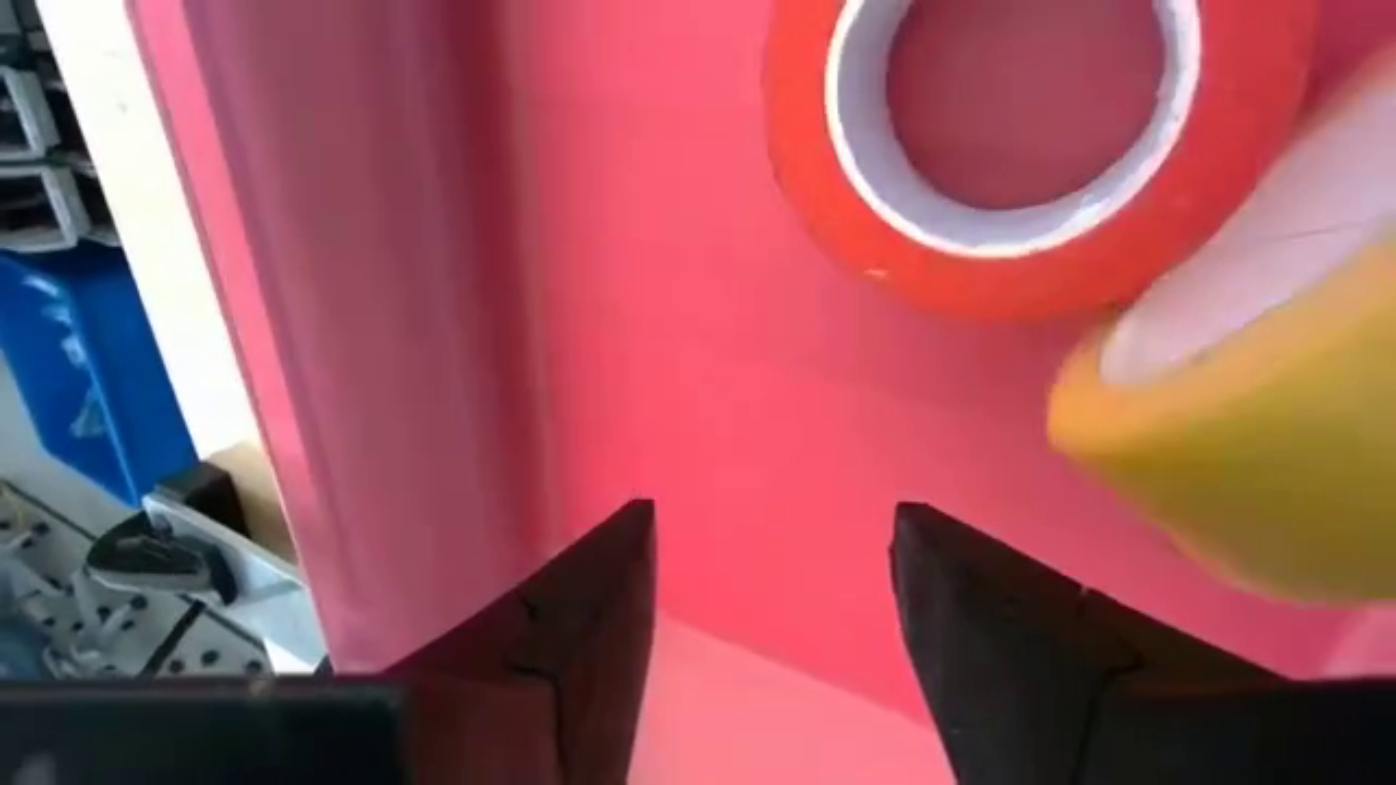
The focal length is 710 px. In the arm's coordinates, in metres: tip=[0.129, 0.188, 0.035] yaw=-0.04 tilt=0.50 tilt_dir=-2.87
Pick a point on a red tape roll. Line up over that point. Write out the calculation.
Red tape roll: pixel (982, 267)
Going straight down, the gripper lands at: (846, 412)
Gap right in the image ≈ 0.023 m
Gap up in the image ≈ 0.042 m
Image right, in the arm's axes = (cos(yaw), sin(yaw)) = (cos(-0.04), sin(-0.04)) = (0.999, -0.040)
Image up, in the arm's axes = (-sin(yaw), cos(yaw)) = (0.040, 0.999)
Move = gap right × image right + gap up × image up = 0.023 × (0.999, -0.040) + 0.042 × (0.040, 0.999) = (0.025, 0.041) m
Target = tip + move = (0.129, 0.188) + (0.025, 0.041) = (0.154, 0.229) m
Length of the move = √(0.025² + 0.041²) = 0.048 m
Lined up before the move (within 0.02 m)? 0.048 ≥ 0.02, so no
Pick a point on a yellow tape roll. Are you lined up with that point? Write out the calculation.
Yellow tape roll: pixel (1242, 456)
Going straight down, the gripper lands at: (846, 412)
Gap right in the image ≈ 0.049 m
Gap up in the image ≈ 0.036 m (measured in the arm's xy plane; from this camera angle, the point appears below the landing spot)
Image right, in the arm's axes = (cos(yaw), sin(yaw)) = (cos(-0.04), sin(-0.04)) = (0.999, -0.040)
Image up, in the arm's axes = (-sin(yaw), cos(yaw)) = (0.040, 0.999)
Move = gap right × image right + gap up × image up = 0.049 × (0.999, -0.040) + 0.036 × (0.040, 0.999) = (0.050, 0.034) m
Target = tip + move = (0.129, 0.188) + (0.050, 0.034) = (0.179, 0.222) m
Length of the move = √(0.050² + 0.034²) = 0.060 m
Lined up (within 0.02 m)? 0.060 ≥ 0.02, so no
